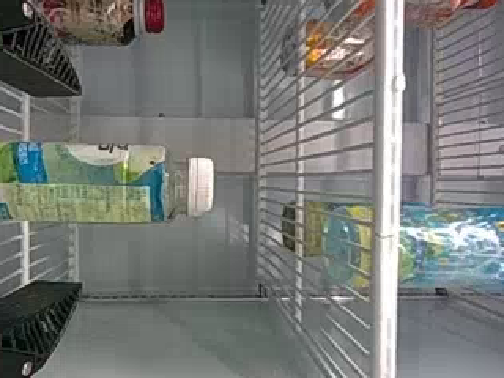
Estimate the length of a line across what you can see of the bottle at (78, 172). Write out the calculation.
True size ≈ 5.3 cm
Edges: (77, 220), (79, 145)
Size in the image = sqrt((79 - 77)^2 + (220 - 145)^2) = 75 px
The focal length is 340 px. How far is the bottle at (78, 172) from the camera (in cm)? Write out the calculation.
Depth = focal length * true size / size in the image = 340 * 5.3 / 75 = 24.0 cm
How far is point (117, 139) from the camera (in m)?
0.518
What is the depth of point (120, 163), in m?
0.233
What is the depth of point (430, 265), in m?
0.247
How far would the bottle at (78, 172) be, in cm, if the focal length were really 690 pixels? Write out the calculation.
Depth = focal length * true size / size in the image = 690 * 5.3 / 75 = 48.8 cm
